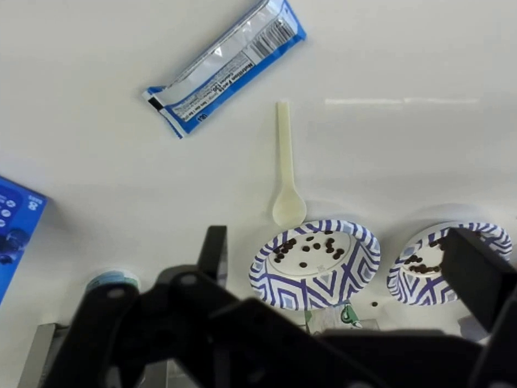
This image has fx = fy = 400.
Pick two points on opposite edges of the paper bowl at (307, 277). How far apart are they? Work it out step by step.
Physical span ≈ 14.5 cm
Edge pixels: (249, 273), (379, 257)
Span in pixels = √((379 - 249)² + (273 - 257)²) = 131 px
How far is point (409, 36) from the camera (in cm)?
32.7
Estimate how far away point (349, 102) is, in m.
0.359
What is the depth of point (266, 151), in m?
0.382
